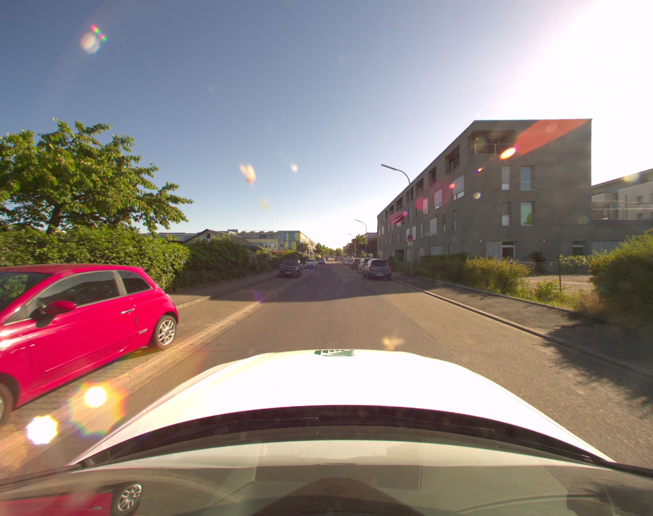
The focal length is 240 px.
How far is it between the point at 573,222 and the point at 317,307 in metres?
30.3

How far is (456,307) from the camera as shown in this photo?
798cm

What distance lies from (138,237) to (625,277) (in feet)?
42.8

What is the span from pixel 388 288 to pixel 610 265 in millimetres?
8134

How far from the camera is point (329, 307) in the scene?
7498mm

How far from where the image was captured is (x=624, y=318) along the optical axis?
532 centimetres

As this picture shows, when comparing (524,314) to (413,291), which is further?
(413,291)

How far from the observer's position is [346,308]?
7.50 m

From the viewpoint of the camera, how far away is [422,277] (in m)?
17.7

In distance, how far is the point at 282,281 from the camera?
54.7 feet

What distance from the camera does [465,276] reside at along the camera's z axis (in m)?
13.5

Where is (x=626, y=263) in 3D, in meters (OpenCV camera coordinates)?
(6.45, 0.14, 5.32)

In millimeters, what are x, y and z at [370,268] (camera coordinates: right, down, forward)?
(2835, 819, 17542)

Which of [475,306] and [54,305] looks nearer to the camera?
[54,305]

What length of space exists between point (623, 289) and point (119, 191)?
13343 mm

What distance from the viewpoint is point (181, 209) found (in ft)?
33.3

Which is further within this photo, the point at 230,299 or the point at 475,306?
the point at 230,299

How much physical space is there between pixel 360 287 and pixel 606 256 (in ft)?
28.0

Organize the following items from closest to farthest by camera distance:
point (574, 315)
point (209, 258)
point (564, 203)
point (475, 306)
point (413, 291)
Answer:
point (574, 315) → point (475, 306) → point (413, 291) → point (209, 258) → point (564, 203)

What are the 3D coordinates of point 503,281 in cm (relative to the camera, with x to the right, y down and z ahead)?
(756, 109, 1072)

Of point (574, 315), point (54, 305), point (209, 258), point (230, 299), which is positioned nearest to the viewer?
point (54, 305)

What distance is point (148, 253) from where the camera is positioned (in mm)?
8192

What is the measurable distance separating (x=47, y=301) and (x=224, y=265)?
1196cm
